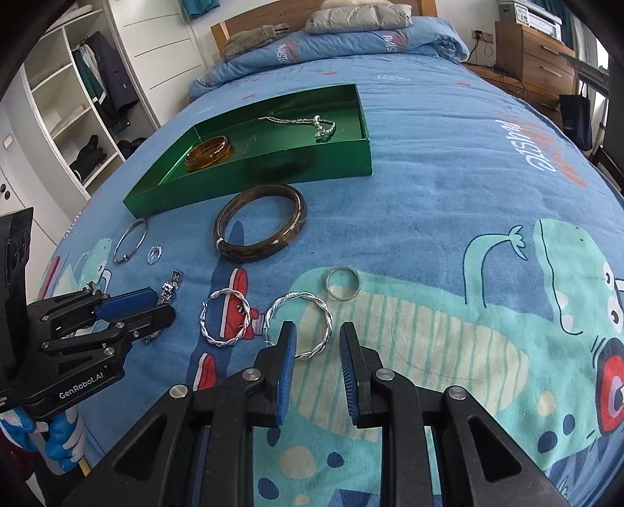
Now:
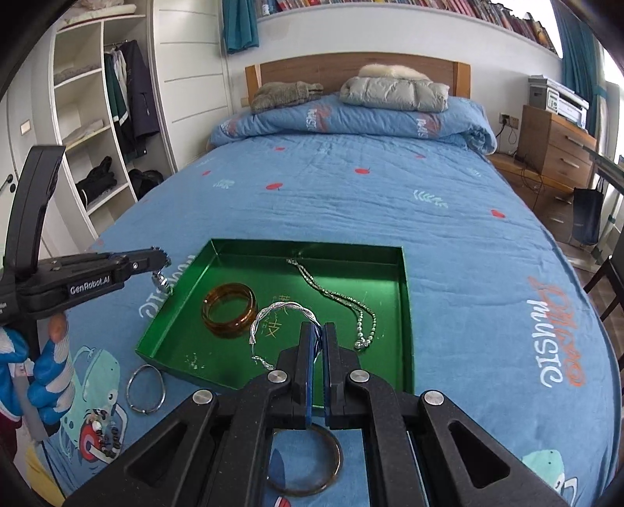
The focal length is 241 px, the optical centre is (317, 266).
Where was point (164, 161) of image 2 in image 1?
[148, 125]
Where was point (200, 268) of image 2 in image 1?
[185, 146]
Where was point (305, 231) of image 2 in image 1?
hidden
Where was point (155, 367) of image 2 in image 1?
[142, 219]
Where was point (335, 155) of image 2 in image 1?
[305, 70]
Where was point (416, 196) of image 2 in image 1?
[380, 77]
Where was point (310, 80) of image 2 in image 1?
[275, 23]
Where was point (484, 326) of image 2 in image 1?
[449, 126]
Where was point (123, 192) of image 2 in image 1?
[114, 160]
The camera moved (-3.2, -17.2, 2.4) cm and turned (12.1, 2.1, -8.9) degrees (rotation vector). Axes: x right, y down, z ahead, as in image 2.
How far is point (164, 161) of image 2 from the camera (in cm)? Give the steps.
In image 1: (148, 125)
Lens distortion: too large to triangulate
Depth by eye: about 124.3 cm
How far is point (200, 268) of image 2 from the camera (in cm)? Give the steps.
In image 1: (185, 146)
Lens distortion: too large to triangulate
Depth by eye: about 34.3 cm
